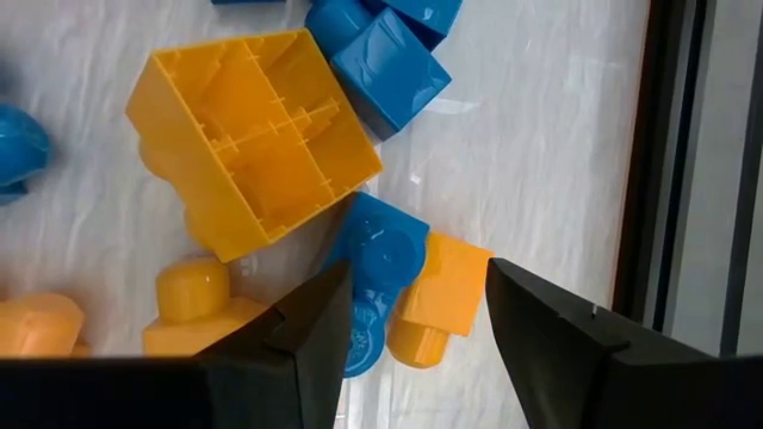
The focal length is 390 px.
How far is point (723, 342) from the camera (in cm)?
22.1
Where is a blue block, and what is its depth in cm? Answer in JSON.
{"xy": [380, 268], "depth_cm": 13.4}
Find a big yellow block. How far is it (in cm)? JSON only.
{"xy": [249, 131], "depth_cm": 12.9}
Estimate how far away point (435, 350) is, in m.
0.168
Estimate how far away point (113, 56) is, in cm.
16.2
